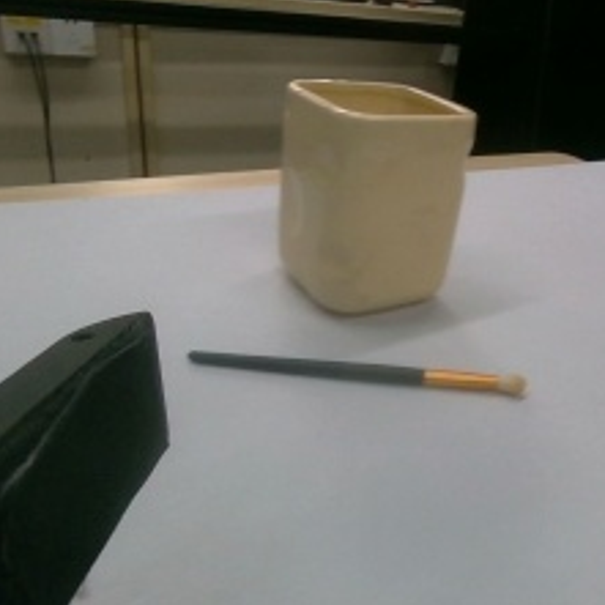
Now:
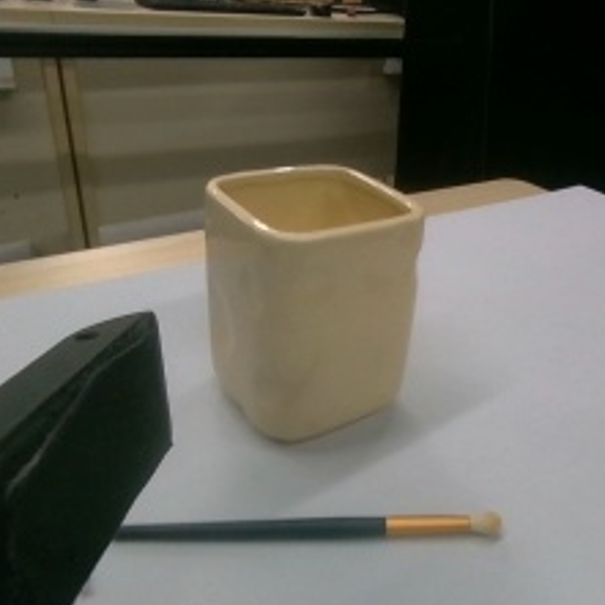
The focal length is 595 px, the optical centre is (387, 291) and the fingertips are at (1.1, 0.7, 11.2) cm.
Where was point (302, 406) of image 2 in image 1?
[357, 281]
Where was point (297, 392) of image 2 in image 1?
[354, 268]
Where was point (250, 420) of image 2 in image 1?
[311, 295]
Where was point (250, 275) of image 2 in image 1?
[324, 153]
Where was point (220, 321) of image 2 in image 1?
[290, 205]
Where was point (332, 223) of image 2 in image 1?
[399, 112]
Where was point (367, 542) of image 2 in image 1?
[406, 388]
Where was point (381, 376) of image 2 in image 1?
[429, 264]
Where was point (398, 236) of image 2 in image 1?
[452, 129]
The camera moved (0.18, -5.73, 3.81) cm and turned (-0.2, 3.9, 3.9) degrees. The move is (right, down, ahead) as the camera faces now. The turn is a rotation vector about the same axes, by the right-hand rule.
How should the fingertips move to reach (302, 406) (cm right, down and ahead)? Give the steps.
Match in image 1: (357, 281)
Lens distortion: small
With the camera's turn undone = (357, 281) rotated by (0.2, -3.9, -3.9) degrees = (316, 282)
Shift in y = 282 - 406 = -124 px
Pixels from centre = 282 - 291 = -9 px
Depth = (focal length * move down - pixels from centre * move ahead) / shift = (595 * (-5.73) - (-9) * 3.81) / (-124) = (-3409.35 - (-34.29)) / (-124) = -3375.06 / (-124) = 27.2 cm
Right of the camera = (x - centre x) * depth / focal length = (302 - 387) * 27.2 / 595 = -3.9 cm
Down from the camera = (y - centre y) * depth / focal length = (406 - 291) * 27.2 / 595 = 5.3 cm
Offset = (right, down, depth) - fingertips = (-3.9, 5.3, 27.2) - (1.1, 0.7, 11.2) = (-5.0, 4.6, 16.0) cm
Would the fingertips close on that exact spot? no
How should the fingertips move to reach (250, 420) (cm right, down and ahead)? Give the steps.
Match in image 1: (311, 295)
Lens distortion: small
With the camera's turn undone = (311, 295) rotated by (0.2, -3.9, -3.9) degrees = (270, 300)
Shift in y = 300 - 420 = -120 px
Pixels from centre = 300 - 291 = 9 px
Depth = (focal length * move down - pixels from centre * move ahead) / shift = (595 * (-5.73) - 9 * 3.81) / (-120) = (-3409.35 - 34.29) / (-120) = -3443.64 / (-120) = 28.7 cm
Right of the camera = (x - centre x) * depth / focal length = (250 - 387) * 28.7 / 595 = -6.6 cm
Down from the camera = (y - centre y) * depth / focal length = (420 - 291) * 28.7 / 595 = 6.2 cm
Offset = (right, down, depth) - fingertips = (-6.6, 6.2, 28.7) - (1.1, 0.7, 11.2) = (-7.7, 5.5, 17.5) cm
Would the fingertips close on that exact spot? no
